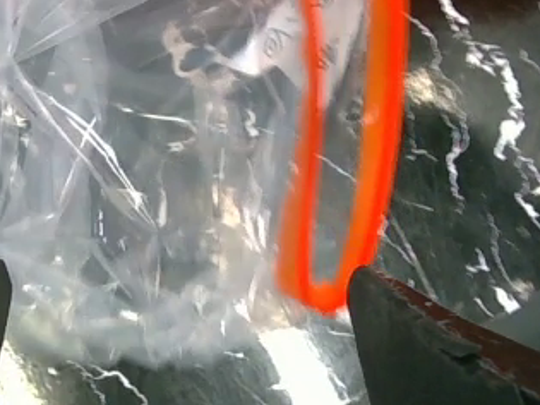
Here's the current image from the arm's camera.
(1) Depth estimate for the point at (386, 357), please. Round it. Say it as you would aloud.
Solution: twelve centimetres
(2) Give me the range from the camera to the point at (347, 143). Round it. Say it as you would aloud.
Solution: thirty-three centimetres
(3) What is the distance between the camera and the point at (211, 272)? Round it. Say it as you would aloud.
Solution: thirty-two centimetres
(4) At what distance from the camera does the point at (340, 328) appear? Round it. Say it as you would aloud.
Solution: thirty-three centimetres
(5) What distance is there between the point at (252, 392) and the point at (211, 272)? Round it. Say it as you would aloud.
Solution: six centimetres
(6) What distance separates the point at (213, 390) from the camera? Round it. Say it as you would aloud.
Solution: thirty-two centimetres
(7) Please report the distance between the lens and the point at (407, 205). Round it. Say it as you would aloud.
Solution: thirty-four centimetres
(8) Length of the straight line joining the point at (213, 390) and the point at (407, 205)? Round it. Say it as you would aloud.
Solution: thirteen centimetres
